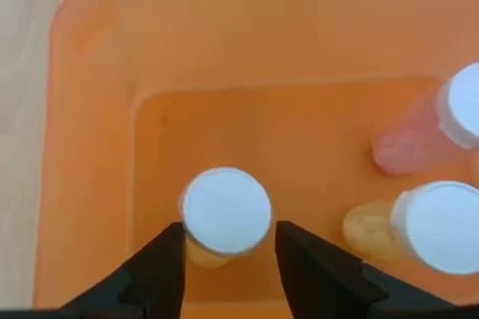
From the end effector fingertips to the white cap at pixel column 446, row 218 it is 2.4 inches.
